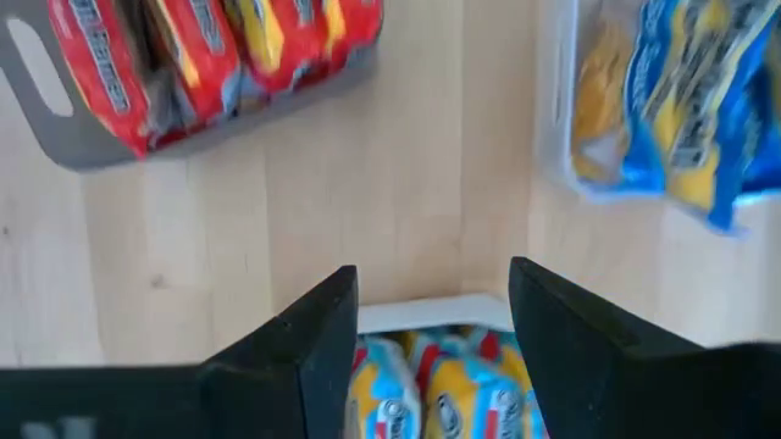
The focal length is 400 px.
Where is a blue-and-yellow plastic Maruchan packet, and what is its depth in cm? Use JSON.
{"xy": [470, 395], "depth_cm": 18.1}
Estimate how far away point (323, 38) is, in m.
0.178
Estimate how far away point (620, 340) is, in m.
0.064
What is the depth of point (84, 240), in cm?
29.1
